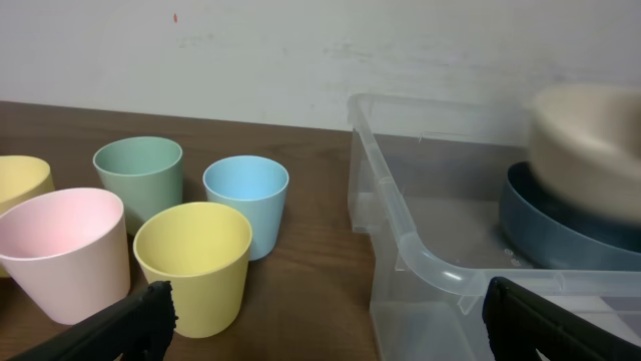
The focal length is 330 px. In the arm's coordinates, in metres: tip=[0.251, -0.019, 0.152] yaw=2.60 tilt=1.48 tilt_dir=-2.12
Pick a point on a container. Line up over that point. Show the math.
Container: at (421, 255)
Where the gripper would land: below the image
Error right in the image ≈ 0.055 m
Error up in the image ≈ 0.058 m
Image right, in the arm's axes = (cos(yaw), sin(yaw)) = (cos(2.60), sin(2.60)) = (-0.857, 0.516)
Image up, in the arm's axes = (-sin(yaw), cos(yaw)) = (-0.516, -0.857)
Move = error right × image right + error up × image up = 0.055 × (-0.857, 0.516) + 0.058 × (-0.516, -0.857) = (-0.077, -0.021) m
Target = tip + move = (0.251, -0.019) + (-0.077, -0.021) = (0.174, -0.040) m
Distance to move = √((-0.077)² + (-0.021)²) = 0.080 m
Lined up before the move (within 0.02 m)? 0.080 ≥ 0.02, so no
